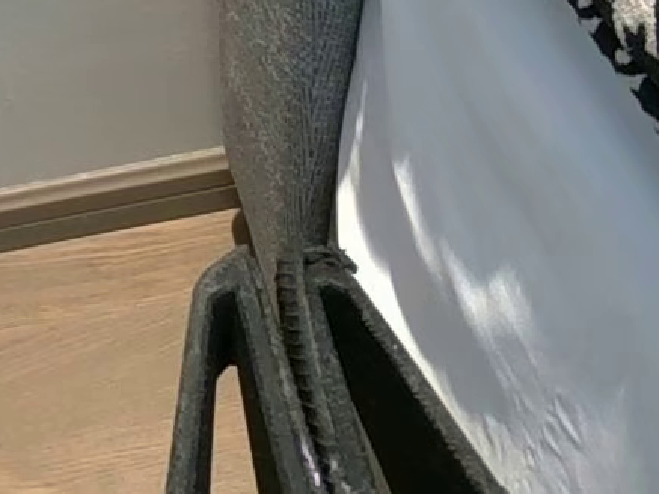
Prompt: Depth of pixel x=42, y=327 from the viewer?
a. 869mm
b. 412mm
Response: a

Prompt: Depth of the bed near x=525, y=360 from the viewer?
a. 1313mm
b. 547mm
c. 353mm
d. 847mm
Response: c

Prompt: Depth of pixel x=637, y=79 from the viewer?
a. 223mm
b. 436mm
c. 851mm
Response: a

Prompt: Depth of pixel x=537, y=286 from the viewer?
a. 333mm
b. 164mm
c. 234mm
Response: a

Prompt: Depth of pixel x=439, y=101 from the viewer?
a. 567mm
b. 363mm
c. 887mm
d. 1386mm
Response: b

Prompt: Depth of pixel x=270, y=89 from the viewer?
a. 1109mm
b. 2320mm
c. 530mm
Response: c

